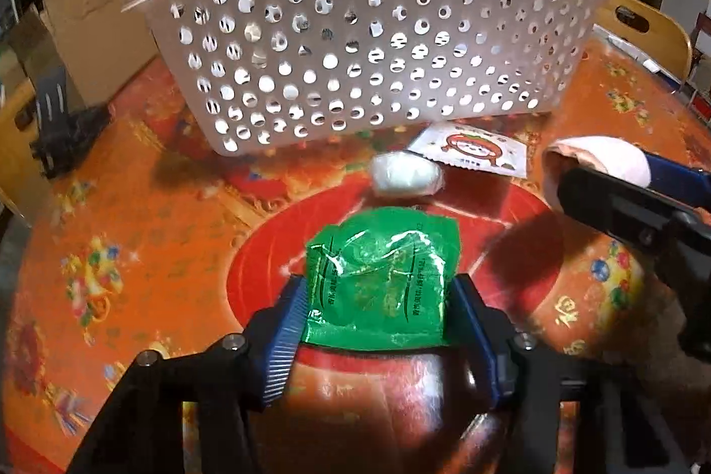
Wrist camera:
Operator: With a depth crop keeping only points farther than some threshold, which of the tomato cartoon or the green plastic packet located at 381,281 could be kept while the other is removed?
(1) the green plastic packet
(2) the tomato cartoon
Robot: (2) the tomato cartoon
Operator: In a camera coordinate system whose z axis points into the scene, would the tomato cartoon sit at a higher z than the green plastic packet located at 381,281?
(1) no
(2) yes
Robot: (2) yes
